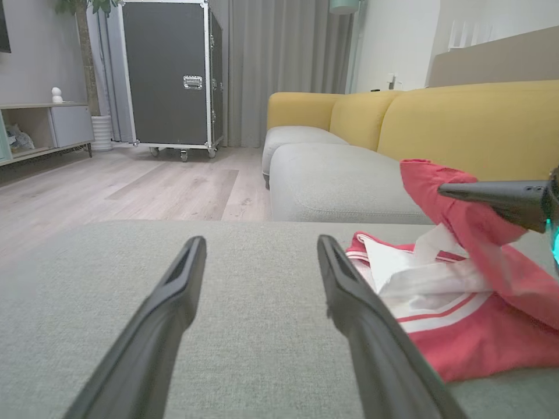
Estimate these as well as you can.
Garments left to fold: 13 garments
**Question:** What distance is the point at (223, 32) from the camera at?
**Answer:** 3.29 meters.

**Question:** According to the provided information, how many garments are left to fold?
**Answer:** There are 13 garments left to fold.

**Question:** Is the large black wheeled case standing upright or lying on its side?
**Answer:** The case is standing upright on its wheels.

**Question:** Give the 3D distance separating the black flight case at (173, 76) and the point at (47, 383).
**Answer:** 2.63 meters.

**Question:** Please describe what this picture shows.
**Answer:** The picture shows a living room seen from a low viewpoint between two dark gripper fingers, with a yellow and grey sofa, a red and white cloth being held by another gripper on the right, a large black wheeled case, and grey curtains in the background.

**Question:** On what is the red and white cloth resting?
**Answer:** The cloth is resting on the grey cushioned surface in the foreground.

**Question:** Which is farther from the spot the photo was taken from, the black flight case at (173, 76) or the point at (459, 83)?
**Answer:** The black flight case at (173, 76).

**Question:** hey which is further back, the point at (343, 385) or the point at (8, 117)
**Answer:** The point at (8, 117).

